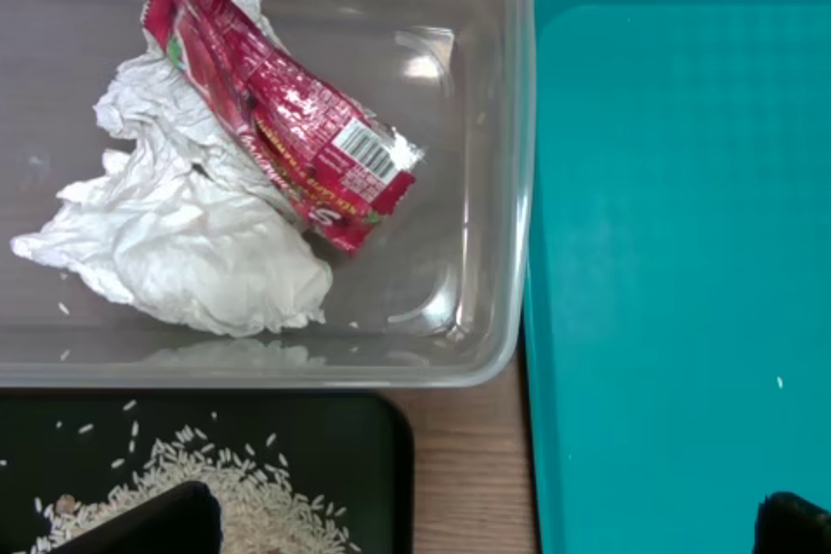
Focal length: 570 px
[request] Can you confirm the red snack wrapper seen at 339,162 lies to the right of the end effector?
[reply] No.
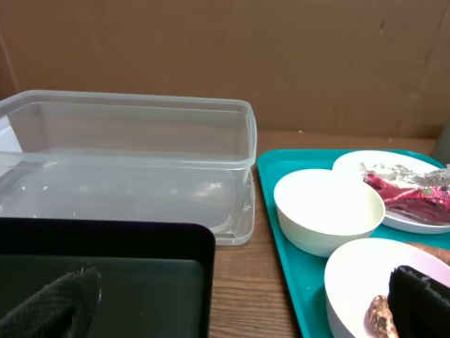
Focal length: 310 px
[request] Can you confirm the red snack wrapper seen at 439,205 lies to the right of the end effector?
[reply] Yes.
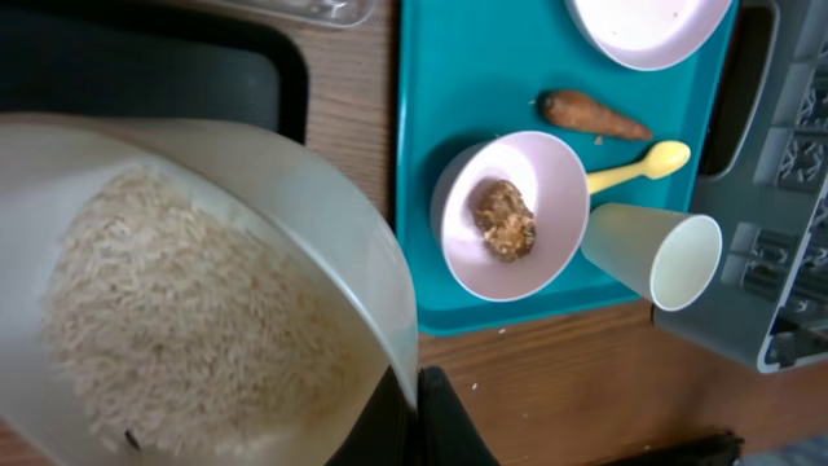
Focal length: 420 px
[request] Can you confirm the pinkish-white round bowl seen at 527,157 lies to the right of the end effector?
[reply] Yes.
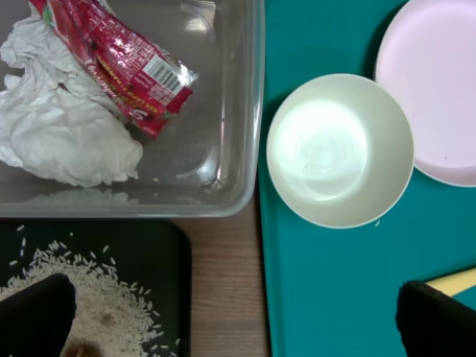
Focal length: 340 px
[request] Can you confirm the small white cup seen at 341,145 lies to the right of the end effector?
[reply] Yes.
